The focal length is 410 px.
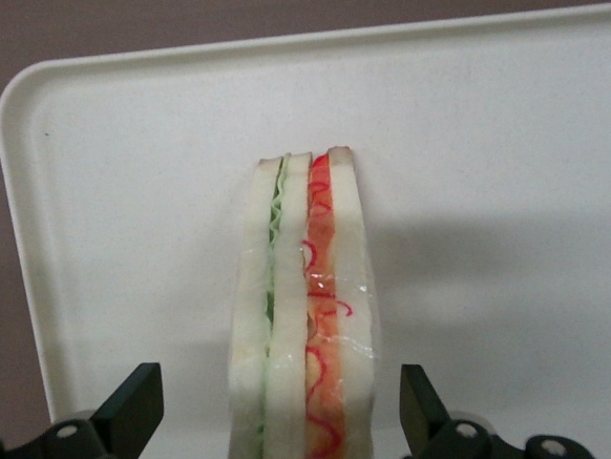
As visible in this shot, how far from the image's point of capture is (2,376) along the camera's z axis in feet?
0.772

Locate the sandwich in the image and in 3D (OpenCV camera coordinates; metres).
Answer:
(307, 317), at (0.001, 0.030, 0.137)

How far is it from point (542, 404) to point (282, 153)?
19.0cm

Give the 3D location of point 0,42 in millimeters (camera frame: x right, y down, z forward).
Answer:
(-153, -94, 210)

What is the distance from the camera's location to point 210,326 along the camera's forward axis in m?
0.219

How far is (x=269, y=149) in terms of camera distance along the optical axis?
204mm

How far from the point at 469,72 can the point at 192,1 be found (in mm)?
137

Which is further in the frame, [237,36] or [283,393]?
[237,36]

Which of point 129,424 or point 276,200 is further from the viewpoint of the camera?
point 276,200

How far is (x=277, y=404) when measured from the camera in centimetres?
12.3

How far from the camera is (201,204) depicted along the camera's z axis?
210 mm

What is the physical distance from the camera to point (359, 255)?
0.499 ft

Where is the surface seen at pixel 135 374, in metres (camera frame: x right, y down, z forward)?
(-0.057, 0.049, 0.136)

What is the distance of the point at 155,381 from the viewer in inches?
5.66

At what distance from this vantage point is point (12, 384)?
0.236 m

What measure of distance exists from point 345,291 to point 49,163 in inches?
6.78

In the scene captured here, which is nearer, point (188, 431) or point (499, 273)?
point (499, 273)

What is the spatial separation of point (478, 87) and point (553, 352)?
14.0 centimetres
